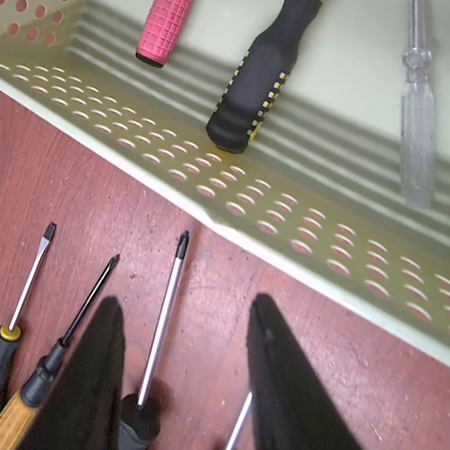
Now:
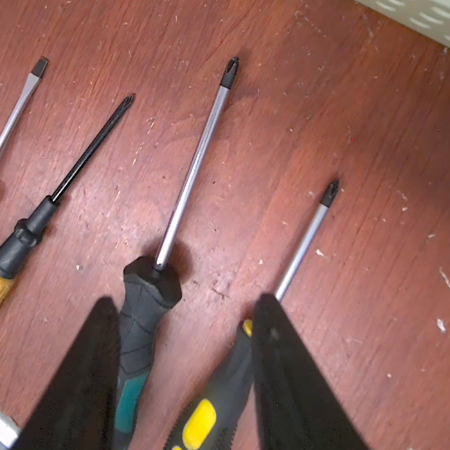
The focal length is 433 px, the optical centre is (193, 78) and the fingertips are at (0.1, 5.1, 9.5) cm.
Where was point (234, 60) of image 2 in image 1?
[185, 234]
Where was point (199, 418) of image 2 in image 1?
out of view
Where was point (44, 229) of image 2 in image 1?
[58, 366]
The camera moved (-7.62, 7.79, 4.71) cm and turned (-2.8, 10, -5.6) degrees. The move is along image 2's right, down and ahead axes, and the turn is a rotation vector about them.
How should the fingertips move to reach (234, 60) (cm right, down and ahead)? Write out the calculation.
Match in image 1: (185, 234)
Lens distortion: small, but non-square pixels can throw off triangulation
Depth ≈ 20.3 cm
Right of the camera = (x − centre x) × depth ÷ focal length = (234 − 193) × 20.3 ÷ 433 = 1.9 cm
Down from the camera = (y − centre y) × depth ÷ focal length = (60 − 78) × 20.3 ÷ 433 = -0.8 cm
Offset = (right, down, depth) − fingertips = (1.9, -0.8, 20.3) − (0.1, 5.1, 9.5) = (1.8, -5.9, 10.8) cm
If I closed now, would that point be between the fingertips? no
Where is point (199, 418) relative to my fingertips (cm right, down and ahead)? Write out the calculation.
Match in image 1: out of view, so can't triangulate
Depth ≈ 19.3 cm
Right of the camera ≈ 0.3 cm
Down from the camera ≈ 14.2 cm
Offset = (right, down, depth) − fingertips = (0.3, 14.2, 19.3) − (0.1, 5.1, 9.5) = (0.2, 9.1, 9.8) cm
If I closed now, would that point be between the fingertips? no
